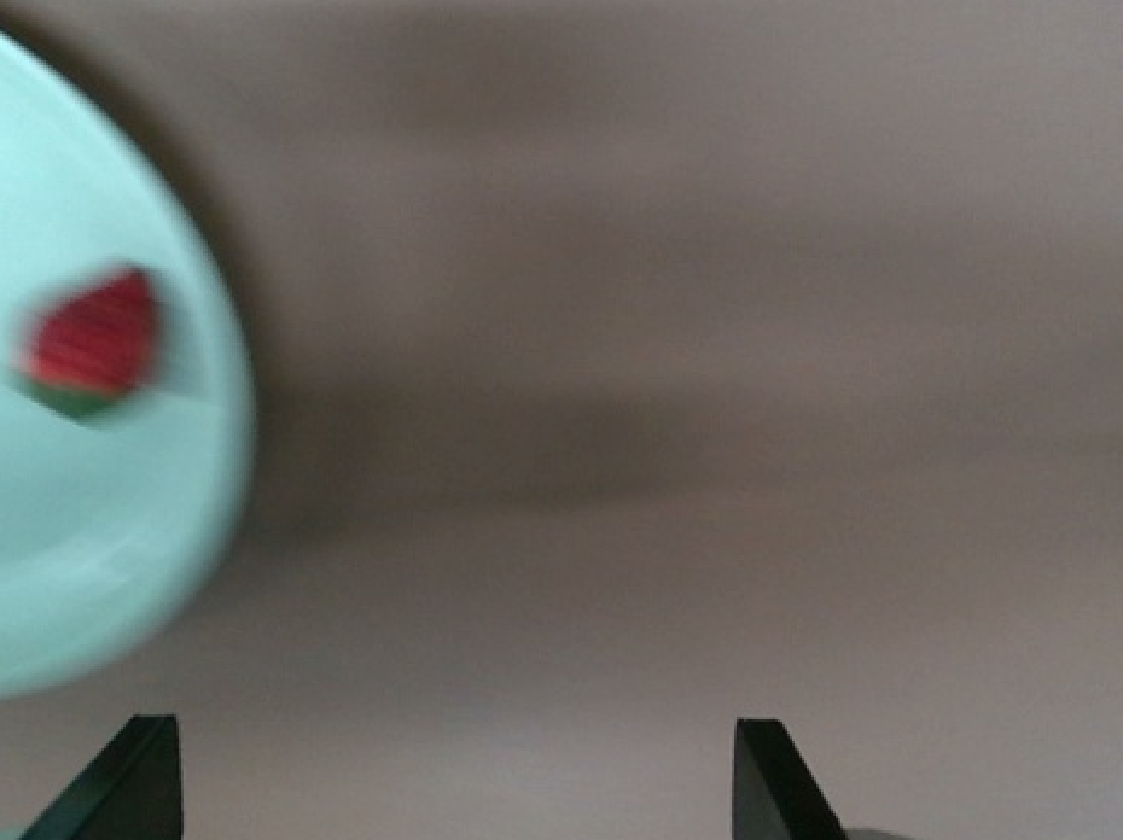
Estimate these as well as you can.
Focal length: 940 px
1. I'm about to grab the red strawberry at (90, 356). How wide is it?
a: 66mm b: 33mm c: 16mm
b
